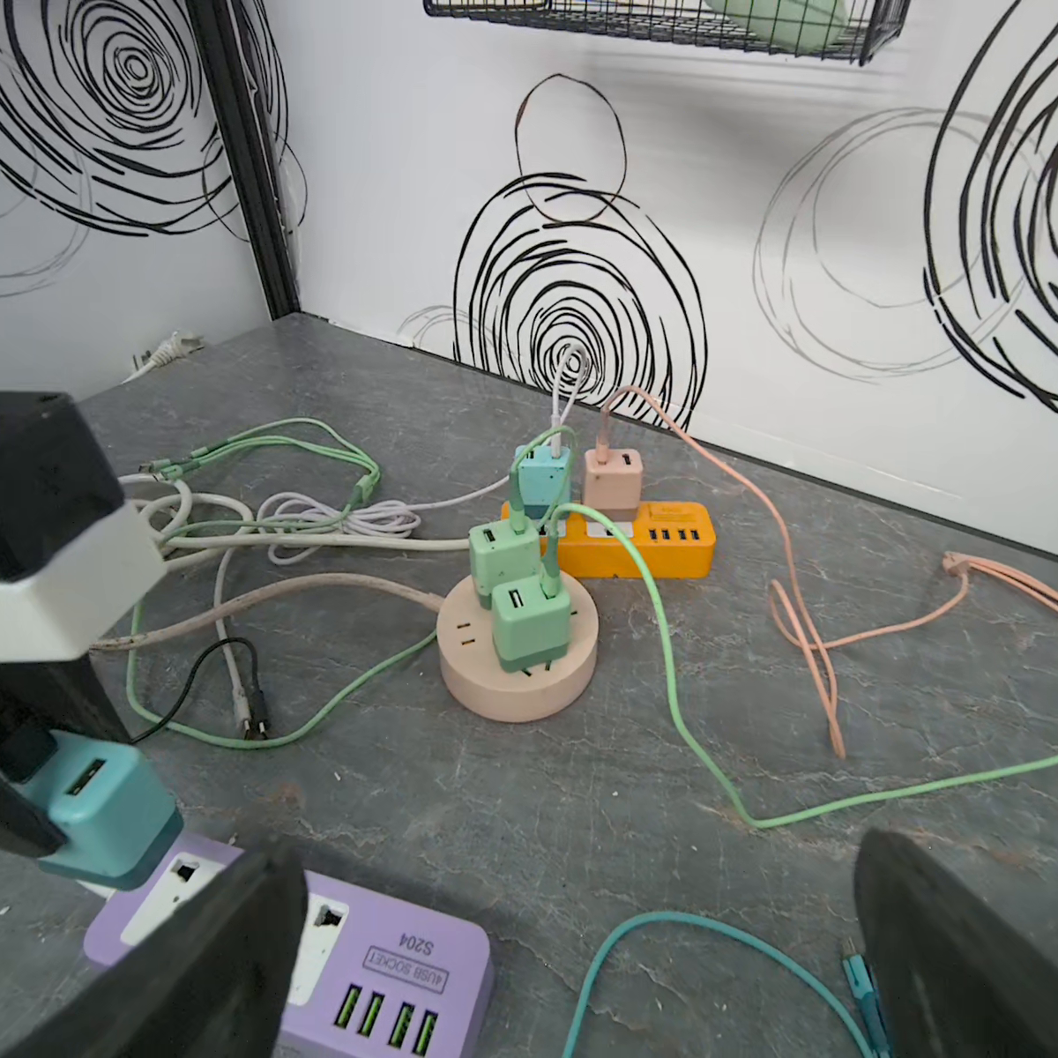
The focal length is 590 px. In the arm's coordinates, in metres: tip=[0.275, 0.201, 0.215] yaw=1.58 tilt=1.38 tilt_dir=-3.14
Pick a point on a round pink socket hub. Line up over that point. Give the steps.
Round pink socket hub: at (520, 681)
Spot straight below the gripper: below the image
Gap right in the image ≈ -0.024 m
Gap up in the image ≈ 0.170 m
Image right, in the arm's axes = (cos(yaw), sin(yaw)) = (cos(1.58), sin(1.58)) = (-0.009, 1.000)
Image up, in the arm's axes = (-sin(yaw), cos(yaw)) = (-1.000, -0.009)
Move = gap right * image right + gap up * image up = -0.024 * (-0.009, 1.000) + 0.170 * (-1.000, -0.009) = (-0.170, -0.026) m
New position = tip + move = (0.275, 0.201) + (-0.170, -0.026) = (0.105, 0.175) m
Distance to move = sqrt((-0.170)^2 + (-0.026)^2) = 0.172 m
Lined up before the move (within 0.02 m)? 0.172 >= 0.02, so no
